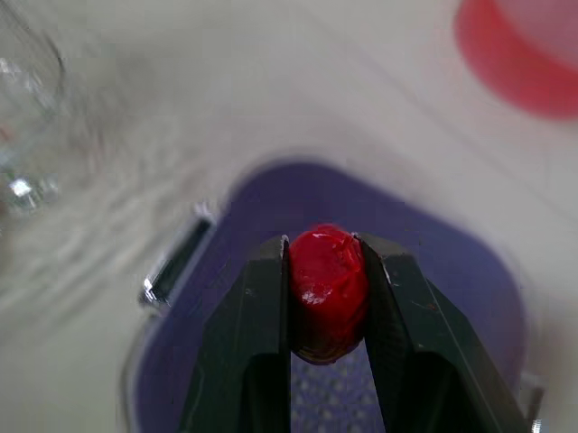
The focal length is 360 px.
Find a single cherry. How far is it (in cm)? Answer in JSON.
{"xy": [327, 290], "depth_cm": 7.4}
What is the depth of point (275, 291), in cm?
6.7
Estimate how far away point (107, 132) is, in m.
0.24
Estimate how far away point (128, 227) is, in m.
0.22
